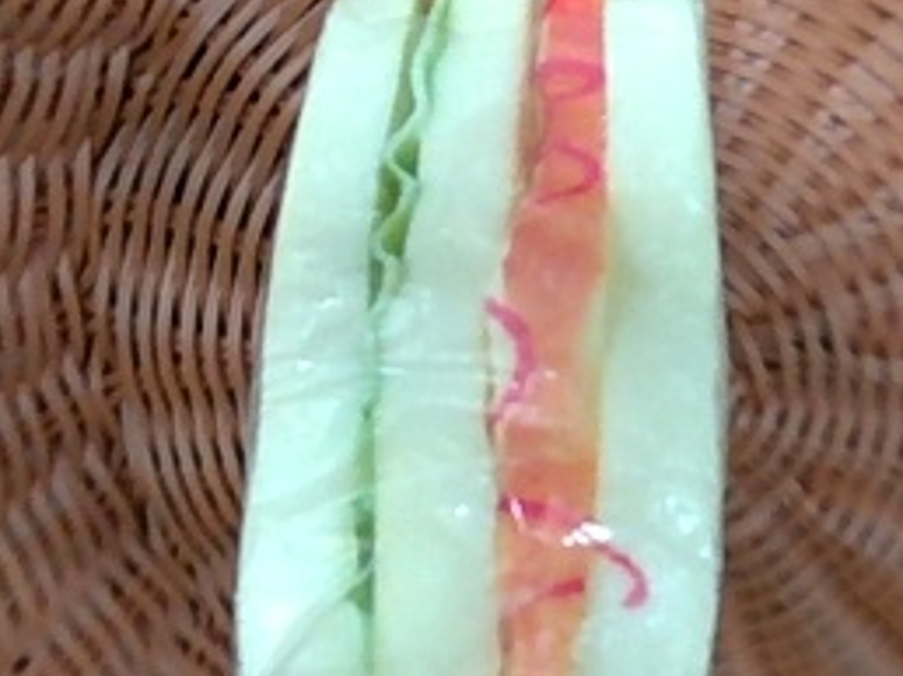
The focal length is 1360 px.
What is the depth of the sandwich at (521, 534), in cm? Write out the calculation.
True span ≈ 4.8 cm
Endpoints: (244, 529), (723, 539)
Span in the image = √((723 − 244)² + (539 − 529)²) = 479 px
Distance = focal length × true span / span in the image = 1360 × 4.8 / 479 = 13.6 cm
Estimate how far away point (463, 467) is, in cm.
13.7
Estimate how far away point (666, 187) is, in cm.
15.0
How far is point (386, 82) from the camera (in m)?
0.157
